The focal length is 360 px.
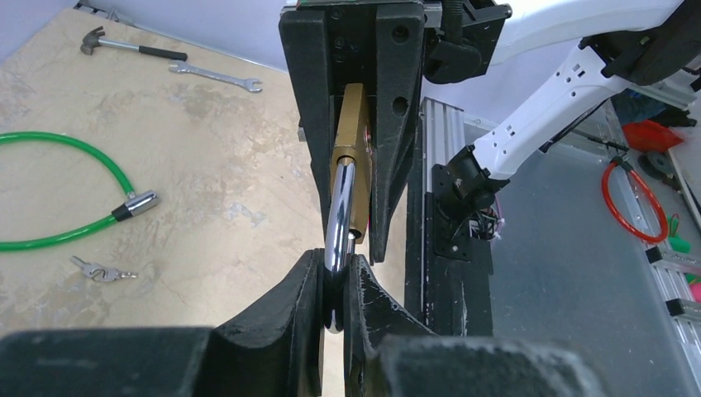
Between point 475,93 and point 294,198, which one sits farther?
point 475,93

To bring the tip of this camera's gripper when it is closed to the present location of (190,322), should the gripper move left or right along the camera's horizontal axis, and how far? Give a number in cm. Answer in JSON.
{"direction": "left", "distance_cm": 20.2}

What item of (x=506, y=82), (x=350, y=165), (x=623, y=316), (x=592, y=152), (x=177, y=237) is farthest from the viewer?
(x=592, y=152)

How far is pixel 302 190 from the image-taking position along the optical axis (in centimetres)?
60.5

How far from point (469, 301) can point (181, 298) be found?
0.429 meters

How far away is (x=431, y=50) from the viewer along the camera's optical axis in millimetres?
262

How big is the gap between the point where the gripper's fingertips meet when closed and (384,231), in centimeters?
4.8

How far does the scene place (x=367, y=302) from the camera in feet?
0.295

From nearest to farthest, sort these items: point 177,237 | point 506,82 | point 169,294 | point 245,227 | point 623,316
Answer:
point 169,294, point 177,237, point 245,227, point 623,316, point 506,82

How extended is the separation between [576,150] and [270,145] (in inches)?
29.59

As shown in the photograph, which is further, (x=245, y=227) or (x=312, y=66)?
(x=245, y=227)

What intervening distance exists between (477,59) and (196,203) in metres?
0.439

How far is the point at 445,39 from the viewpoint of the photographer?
26.2 cm

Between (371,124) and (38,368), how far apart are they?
169 mm

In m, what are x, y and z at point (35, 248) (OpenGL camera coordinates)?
(-0.401, -0.061, -0.442)

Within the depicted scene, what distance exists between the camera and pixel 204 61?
2.287 ft

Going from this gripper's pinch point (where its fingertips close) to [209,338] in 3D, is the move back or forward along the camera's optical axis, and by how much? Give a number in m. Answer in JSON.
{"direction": "back", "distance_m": 0.115}

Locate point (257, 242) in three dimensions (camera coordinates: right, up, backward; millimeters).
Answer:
(-146, -64, -532)

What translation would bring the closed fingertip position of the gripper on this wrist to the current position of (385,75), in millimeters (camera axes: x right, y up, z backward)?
(22, 84, -24)

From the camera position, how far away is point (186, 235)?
0.508 m

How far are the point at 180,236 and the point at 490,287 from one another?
1.627 feet

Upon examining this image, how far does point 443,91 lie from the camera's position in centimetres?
81.2

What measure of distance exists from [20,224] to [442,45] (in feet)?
1.803

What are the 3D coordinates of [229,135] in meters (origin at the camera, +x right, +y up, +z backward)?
(-0.219, 0.113, -0.621)

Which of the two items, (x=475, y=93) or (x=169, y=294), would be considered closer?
(x=169, y=294)

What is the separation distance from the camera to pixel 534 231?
698mm

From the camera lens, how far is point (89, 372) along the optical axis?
0.102ft
